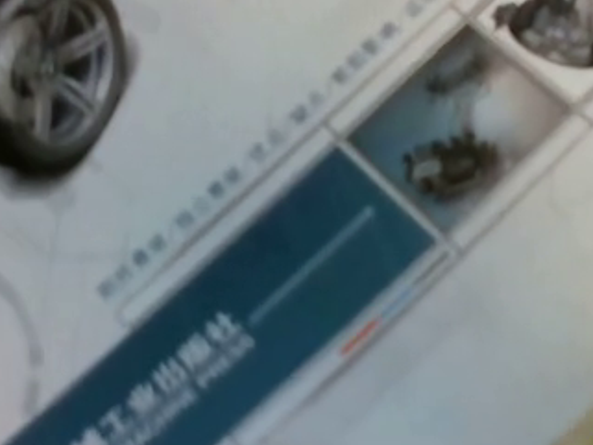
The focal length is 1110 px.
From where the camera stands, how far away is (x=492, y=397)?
0.15 metres

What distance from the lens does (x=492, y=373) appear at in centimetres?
15.6

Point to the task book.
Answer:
(314, 63)

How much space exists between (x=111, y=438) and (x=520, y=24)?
0.296ft

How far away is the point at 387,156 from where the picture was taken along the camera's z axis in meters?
0.17

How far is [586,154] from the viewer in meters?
0.16

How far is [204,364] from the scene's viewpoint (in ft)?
0.56

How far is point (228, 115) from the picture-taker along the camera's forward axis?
186 millimetres

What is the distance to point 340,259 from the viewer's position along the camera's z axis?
0.561ft

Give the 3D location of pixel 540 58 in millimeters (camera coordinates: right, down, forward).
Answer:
(37, -25, 170)

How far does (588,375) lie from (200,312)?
6.1 cm

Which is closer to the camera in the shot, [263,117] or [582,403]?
[582,403]

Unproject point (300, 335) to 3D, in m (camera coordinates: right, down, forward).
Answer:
(0.001, 0.017, 0.168)

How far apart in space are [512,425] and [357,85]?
0.200 ft

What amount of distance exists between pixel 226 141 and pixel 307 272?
0.093 feet

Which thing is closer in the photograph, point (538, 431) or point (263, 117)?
point (538, 431)

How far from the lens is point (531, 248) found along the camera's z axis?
160mm
